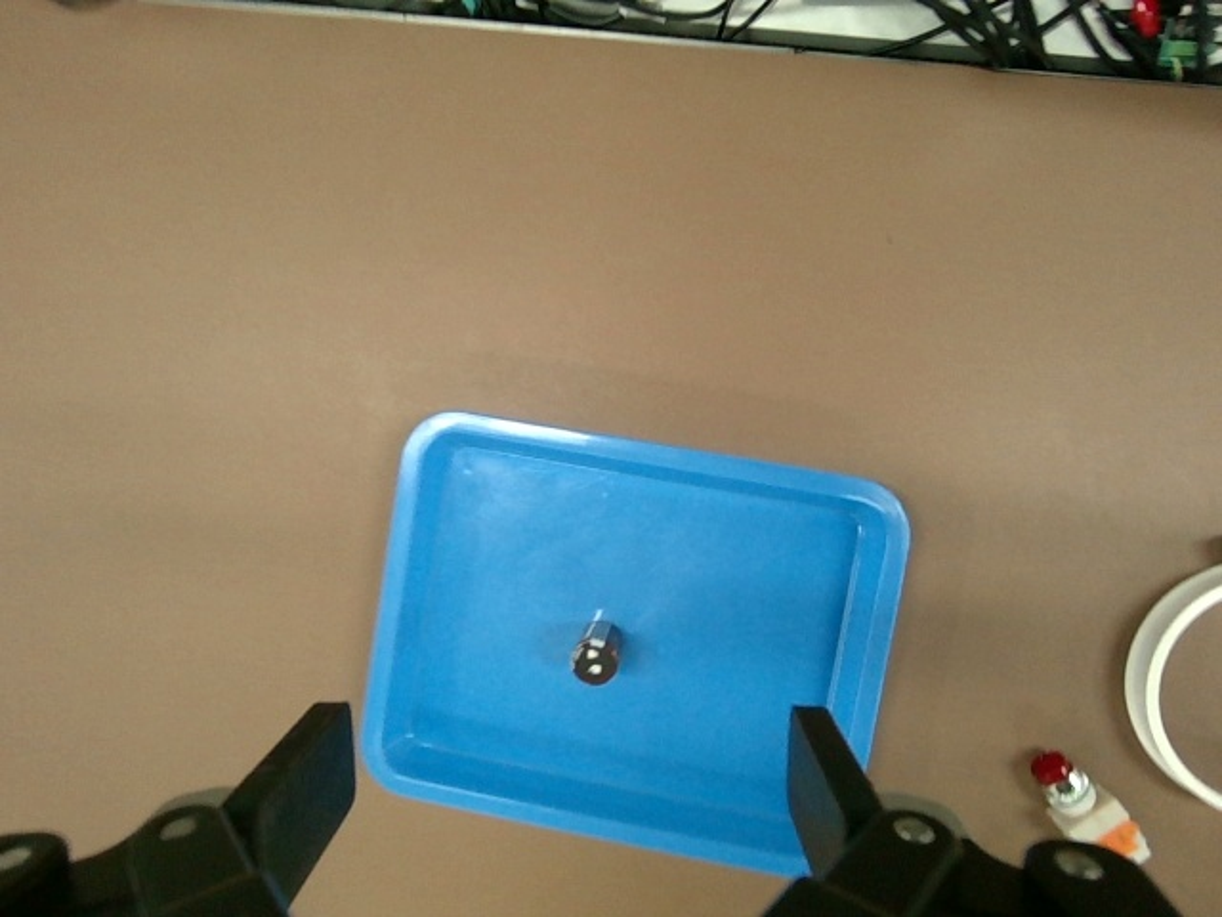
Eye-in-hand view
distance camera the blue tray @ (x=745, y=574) Depth: 50.3 cm.
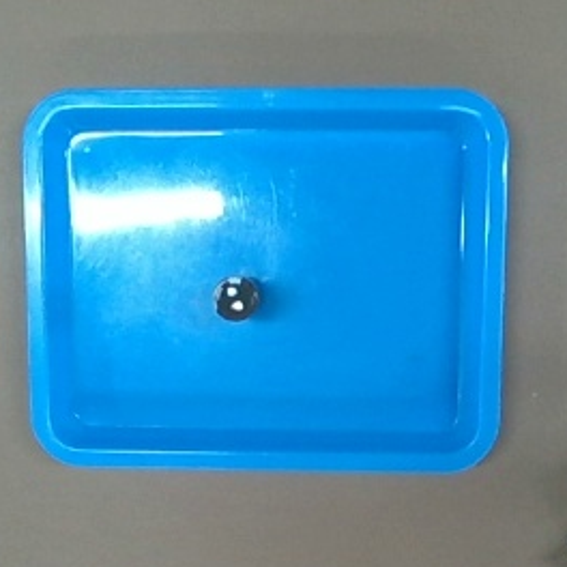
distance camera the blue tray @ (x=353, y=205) Depth: 59.8 cm.
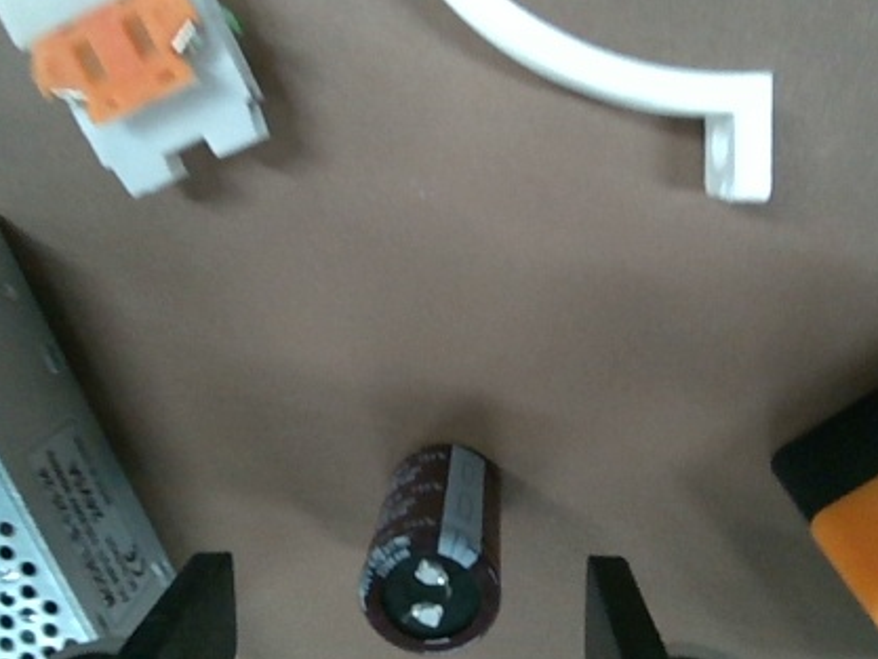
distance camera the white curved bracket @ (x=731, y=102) Depth: 15.9 cm.
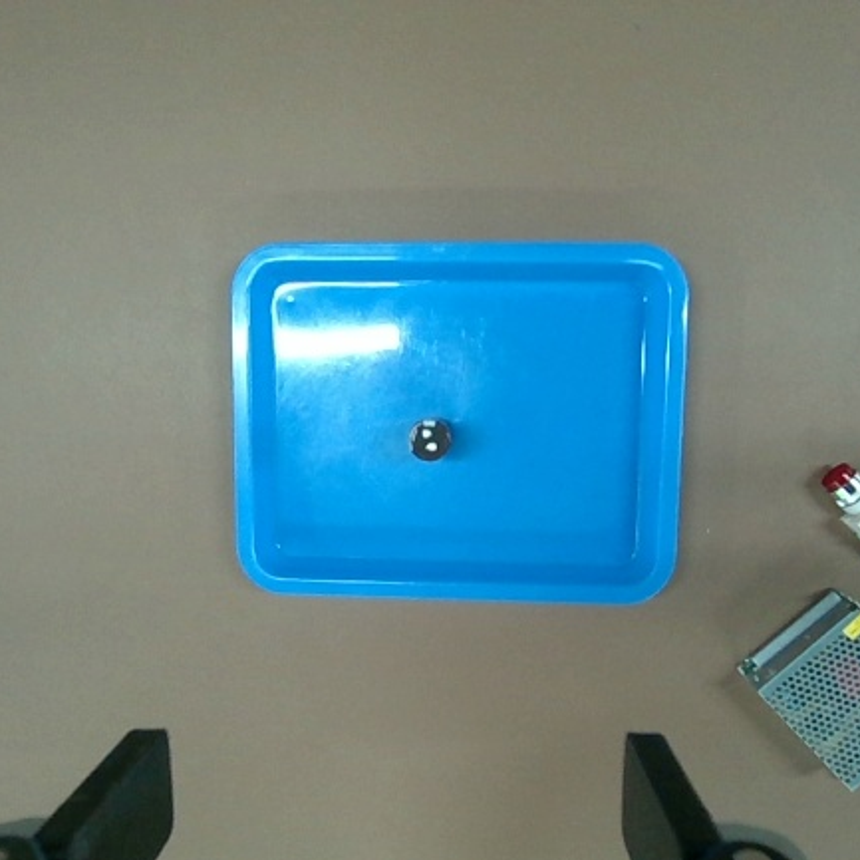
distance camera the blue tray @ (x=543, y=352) Depth: 58.8 cm.
